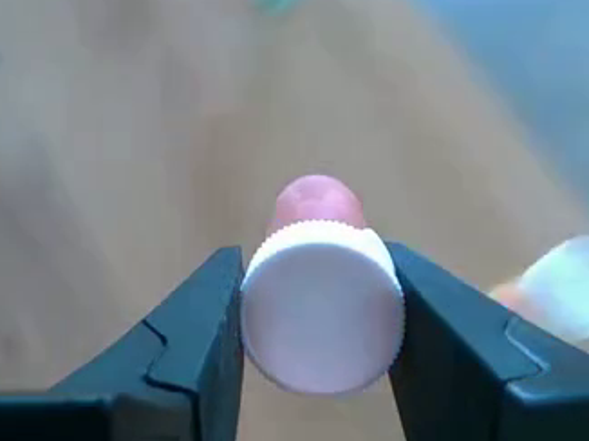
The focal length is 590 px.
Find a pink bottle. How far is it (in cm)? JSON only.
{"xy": [318, 288], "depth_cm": 8.8}
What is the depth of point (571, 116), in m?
1.441
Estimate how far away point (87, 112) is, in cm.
26.9
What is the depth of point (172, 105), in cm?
27.6
